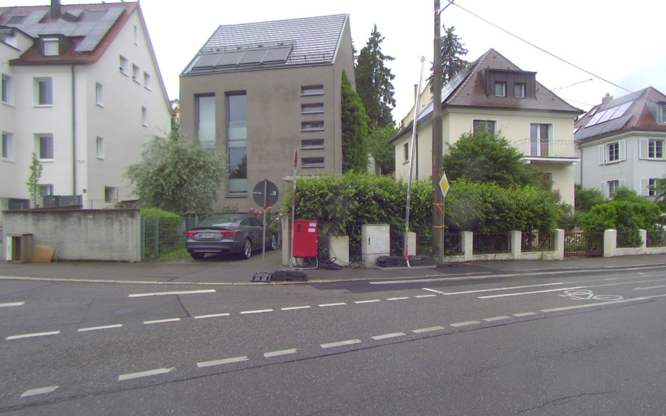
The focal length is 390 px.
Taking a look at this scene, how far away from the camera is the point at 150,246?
42.1 ft

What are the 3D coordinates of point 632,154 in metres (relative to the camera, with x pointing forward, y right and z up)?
(30.80, 23.89, 4.10)

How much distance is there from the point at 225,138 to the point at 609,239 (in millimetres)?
18267

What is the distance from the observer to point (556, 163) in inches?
980

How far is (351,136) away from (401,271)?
12.2 m

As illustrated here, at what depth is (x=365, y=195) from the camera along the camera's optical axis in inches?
465

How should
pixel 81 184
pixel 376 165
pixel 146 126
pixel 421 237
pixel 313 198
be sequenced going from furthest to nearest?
pixel 376 165
pixel 146 126
pixel 81 184
pixel 421 237
pixel 313 198

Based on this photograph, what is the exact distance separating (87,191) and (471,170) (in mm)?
20695

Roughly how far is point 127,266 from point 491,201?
11.7 m

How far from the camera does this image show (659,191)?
84.4ft

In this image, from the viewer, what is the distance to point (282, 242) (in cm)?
1128

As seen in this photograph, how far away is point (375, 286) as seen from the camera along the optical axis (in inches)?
323

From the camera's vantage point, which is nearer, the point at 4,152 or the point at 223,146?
the point at 223,146

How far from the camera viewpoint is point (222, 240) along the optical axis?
38.5ft

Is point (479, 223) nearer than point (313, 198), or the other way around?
point (313, 198)

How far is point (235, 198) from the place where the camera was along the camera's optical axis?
1924cm

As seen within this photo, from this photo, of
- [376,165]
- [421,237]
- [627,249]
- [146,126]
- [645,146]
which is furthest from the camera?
[376,165]

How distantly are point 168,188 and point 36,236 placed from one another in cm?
445

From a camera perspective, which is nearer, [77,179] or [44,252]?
[44,252]

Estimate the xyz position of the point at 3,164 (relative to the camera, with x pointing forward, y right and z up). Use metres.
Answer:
(21.97, -17.95, 2.26)

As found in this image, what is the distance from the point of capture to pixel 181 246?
13.7 metres

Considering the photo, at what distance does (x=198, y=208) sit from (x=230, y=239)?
4388 mm

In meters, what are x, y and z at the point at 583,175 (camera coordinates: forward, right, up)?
(35.13, 22.72, 2.80)
